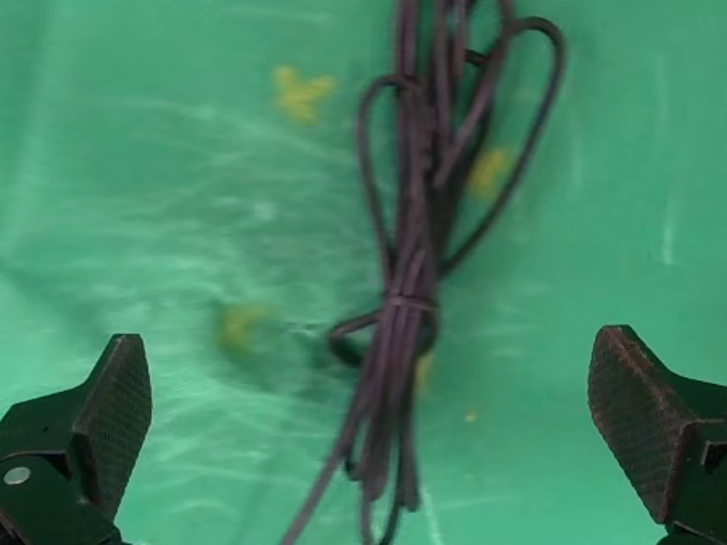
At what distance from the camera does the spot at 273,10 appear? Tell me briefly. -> Close to 161 mm.
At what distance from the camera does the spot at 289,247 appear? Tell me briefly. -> Close to 178 mm.
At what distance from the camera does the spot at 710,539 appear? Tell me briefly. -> Close to 85 mm.
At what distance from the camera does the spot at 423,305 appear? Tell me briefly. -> Close to 183 mm.
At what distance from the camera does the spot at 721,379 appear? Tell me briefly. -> Close to 249 mm.
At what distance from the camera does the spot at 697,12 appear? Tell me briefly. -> Close to 202 mm.
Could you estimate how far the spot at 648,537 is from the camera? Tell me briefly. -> Estimated at 261 mm.
